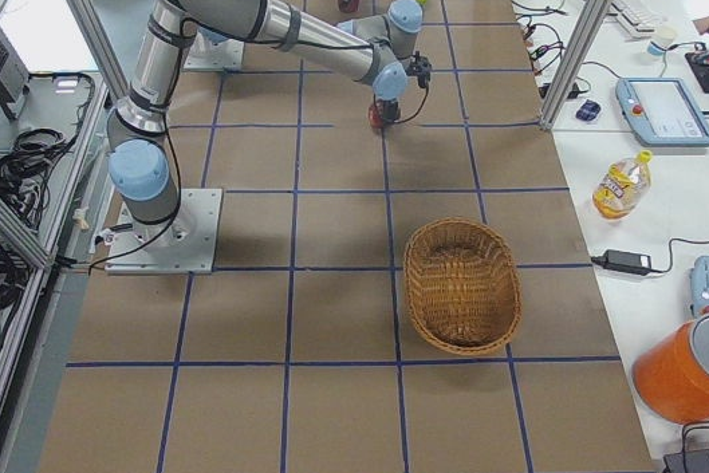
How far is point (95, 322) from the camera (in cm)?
111.5
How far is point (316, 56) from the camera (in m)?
0.935
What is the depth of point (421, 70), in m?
1.242
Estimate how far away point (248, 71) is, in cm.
153.4
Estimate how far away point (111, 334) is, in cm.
109.6
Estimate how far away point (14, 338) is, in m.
1.807
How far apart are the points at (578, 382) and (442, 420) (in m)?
0.300
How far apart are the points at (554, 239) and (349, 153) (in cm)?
58.0
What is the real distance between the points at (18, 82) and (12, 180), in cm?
53.0
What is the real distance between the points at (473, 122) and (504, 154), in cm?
14.4
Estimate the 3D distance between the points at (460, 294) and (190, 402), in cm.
63.2
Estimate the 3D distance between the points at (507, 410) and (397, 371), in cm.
23.4
